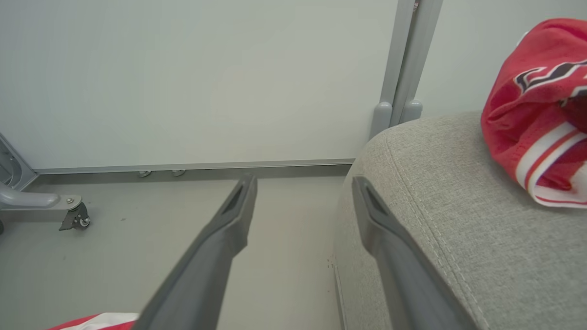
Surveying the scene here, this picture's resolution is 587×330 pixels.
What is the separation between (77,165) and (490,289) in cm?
87.9

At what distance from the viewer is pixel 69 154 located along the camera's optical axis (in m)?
0.62

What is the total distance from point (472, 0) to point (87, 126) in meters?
0.86

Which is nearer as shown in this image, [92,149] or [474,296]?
[474,296]

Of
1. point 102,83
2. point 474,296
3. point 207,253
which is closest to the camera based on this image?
point 207,253

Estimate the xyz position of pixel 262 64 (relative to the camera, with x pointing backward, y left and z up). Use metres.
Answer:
(-0.480, 0.062, 0.204)

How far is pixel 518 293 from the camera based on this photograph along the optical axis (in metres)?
0.13

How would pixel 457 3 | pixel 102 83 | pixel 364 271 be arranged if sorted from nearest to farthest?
pixel 364 271 → pixel 457 3 → pixel 102 83

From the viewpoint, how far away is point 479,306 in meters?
0.13

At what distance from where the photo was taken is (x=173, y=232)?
1.876ft

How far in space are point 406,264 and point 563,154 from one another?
16.6cm

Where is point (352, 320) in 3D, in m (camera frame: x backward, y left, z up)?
(-0.256, -0.064, -0.168)

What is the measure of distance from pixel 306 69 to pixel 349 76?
3.55 inches

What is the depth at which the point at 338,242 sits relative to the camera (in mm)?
340

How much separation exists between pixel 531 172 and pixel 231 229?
0.19 meters

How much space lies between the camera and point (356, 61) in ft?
1.56

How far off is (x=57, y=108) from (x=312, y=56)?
598 millimetres

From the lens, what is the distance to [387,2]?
414 mm

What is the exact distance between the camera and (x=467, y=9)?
417mm

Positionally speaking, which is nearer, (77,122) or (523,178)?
(523,178)

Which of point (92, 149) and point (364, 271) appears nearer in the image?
point (364, 271)

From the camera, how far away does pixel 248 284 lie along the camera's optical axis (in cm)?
47.1

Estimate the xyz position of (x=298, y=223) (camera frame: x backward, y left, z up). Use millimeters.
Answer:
(-572, -12, -140)
